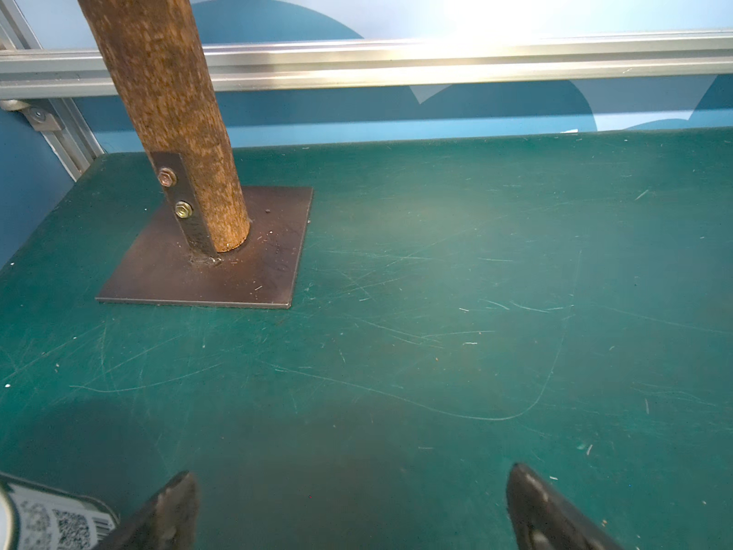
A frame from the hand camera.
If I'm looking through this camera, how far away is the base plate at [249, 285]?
Depth: 22.2 centimeters.
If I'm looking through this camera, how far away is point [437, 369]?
Depth: 18.8 centimeters.
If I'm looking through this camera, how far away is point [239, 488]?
Depth: 14.0 centimeters.
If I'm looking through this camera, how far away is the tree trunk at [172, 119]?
Depth: 18.1 centimeters.
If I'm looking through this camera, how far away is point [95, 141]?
Depth: 35.3 centimeters.
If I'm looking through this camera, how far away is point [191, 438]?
Depth: 15.7 centimeters.
